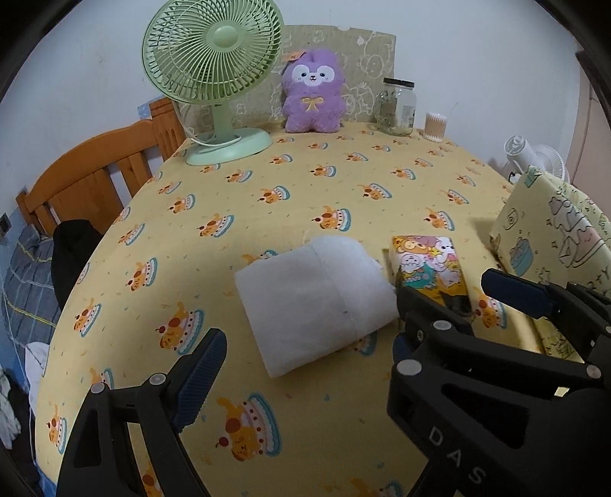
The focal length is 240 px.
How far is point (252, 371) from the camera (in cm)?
12.5
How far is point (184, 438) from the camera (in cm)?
9.2
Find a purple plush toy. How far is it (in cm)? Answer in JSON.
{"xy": [312, 80], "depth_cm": 37.5}
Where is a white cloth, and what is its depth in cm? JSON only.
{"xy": [312, 299], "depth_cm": 13.1}
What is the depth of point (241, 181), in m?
0.288
